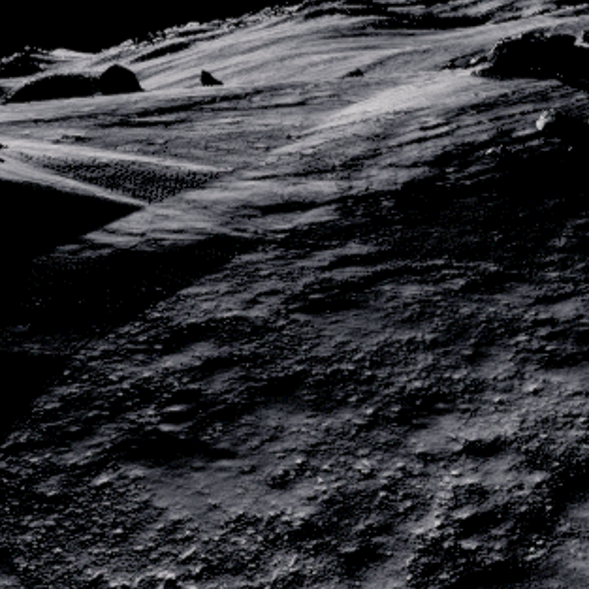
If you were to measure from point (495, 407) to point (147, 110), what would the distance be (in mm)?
25523

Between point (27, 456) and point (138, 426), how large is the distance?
1.41m

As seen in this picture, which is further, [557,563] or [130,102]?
[130,102]

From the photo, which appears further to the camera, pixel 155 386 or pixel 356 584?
pixel 155 386

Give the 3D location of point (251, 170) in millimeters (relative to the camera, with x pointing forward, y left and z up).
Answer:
(19060, 1331, 3814)

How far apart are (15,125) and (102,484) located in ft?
78.8

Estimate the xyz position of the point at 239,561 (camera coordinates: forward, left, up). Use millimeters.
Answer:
(6127, 568, -2792)

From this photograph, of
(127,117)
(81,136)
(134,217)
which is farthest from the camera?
(127,117)

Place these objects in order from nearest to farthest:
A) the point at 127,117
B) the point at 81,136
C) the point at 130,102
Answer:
the point at 81,136 < the point at 127,117 < the point at 130,102

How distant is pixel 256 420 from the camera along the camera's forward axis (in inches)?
321

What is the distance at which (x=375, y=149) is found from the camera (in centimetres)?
1875

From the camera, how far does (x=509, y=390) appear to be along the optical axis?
8341 mm

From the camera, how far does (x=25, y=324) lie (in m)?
10.4

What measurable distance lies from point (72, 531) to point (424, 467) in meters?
4.12

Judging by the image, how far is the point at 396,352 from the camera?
9353 mm

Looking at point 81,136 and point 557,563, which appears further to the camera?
point 81,136

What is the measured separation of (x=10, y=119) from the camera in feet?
95.4

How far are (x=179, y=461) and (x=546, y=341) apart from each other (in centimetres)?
585

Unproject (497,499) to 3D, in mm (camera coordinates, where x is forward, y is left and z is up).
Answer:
(6619, -2303, -2331)

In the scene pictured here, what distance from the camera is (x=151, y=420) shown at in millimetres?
8247

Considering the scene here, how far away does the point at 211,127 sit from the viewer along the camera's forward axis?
78.5 feet

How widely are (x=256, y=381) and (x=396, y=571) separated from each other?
3721 mm

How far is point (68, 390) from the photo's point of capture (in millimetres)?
8967
